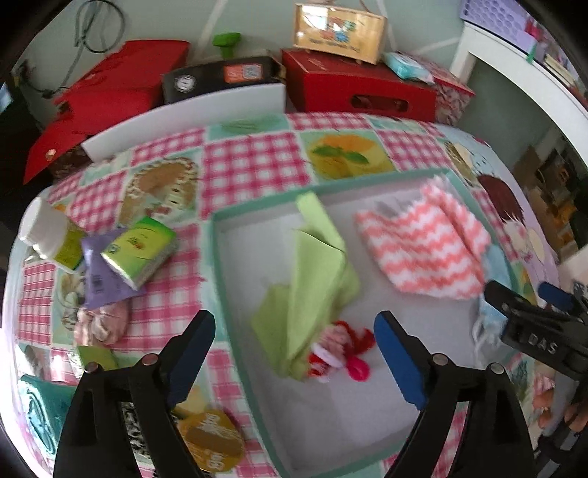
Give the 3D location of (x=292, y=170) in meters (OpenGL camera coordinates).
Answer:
(0.000, 0.093, -0.243)

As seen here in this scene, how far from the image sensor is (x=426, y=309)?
0.576 feet

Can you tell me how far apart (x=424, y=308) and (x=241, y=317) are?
161 mm

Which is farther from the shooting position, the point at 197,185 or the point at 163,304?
the point at 197,185

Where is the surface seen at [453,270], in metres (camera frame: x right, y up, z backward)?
(0.135, -0.015, -0.155)

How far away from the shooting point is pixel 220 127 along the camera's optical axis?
27.6cm

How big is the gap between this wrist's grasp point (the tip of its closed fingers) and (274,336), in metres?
0.04

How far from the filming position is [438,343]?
16.2 cm

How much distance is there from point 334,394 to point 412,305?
102 millimetres

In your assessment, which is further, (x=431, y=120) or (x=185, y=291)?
(x=431, y=120)

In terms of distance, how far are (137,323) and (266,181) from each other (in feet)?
0.64

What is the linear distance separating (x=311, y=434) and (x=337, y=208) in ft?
0.67

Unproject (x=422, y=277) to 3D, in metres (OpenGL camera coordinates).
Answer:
(0.104, -0.020, -0.159)

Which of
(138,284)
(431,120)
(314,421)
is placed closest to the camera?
(314,421)

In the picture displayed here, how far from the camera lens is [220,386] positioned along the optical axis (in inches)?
5.87

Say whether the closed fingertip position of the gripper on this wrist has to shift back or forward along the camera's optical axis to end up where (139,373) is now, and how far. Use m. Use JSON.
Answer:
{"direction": "back", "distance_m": 0.072}

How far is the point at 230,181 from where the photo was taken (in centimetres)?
23.5

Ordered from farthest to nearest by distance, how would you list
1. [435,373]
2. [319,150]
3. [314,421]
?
[319,150] > [314,421] > [435,373]

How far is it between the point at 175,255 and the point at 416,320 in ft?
0.76

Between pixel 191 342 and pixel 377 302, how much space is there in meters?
0.15

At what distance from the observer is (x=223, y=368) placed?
0.15m

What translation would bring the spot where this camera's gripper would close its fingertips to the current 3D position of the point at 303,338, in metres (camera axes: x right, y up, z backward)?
(0.007, -0.025, -0.020)

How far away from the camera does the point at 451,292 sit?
5.91 inches

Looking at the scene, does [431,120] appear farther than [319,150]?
Yes

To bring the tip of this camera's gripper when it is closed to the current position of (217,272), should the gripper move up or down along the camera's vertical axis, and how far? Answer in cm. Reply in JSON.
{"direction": "up", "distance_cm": 2.0}

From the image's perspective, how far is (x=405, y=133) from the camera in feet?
0.96

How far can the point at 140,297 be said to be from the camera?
177 mm
